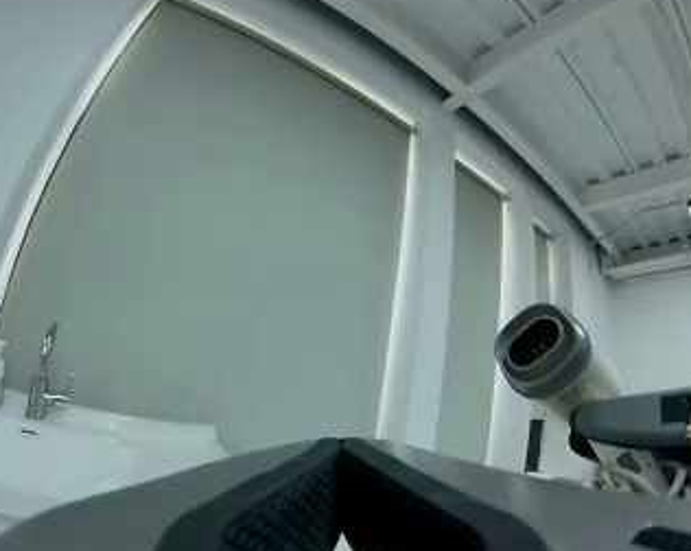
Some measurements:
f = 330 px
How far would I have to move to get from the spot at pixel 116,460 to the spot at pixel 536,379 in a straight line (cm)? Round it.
distance from the spot at pixel 116,460 to the spot at pixel 536,379 is roughly 96 cm
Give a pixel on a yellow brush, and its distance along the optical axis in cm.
This image doesn't seem to have a yellow brush in it.
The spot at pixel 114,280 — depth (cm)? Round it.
Looking through the camera, the spot at pixel 114,280 is about 97 cm away.
